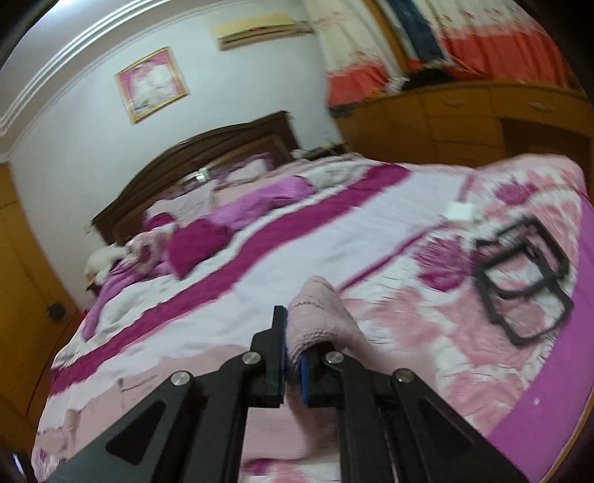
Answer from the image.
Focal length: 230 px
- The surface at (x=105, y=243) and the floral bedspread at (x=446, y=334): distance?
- They're about 244.0 centimetres apart.
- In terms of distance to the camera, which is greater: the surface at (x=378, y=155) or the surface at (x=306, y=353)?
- I'd go with the surface at (x=378, y=155).
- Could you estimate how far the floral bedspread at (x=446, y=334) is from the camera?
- 17.7 centimetres from the camera.
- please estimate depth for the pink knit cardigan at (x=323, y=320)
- Looks like 9.8 centimetres.
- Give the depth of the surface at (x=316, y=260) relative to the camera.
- Close to 38.6 centimetres.
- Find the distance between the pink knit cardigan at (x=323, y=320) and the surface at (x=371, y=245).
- It comes to 28.8 centimetres.
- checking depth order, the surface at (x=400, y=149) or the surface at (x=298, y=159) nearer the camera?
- I'd say the surface at (x=400, y=149).
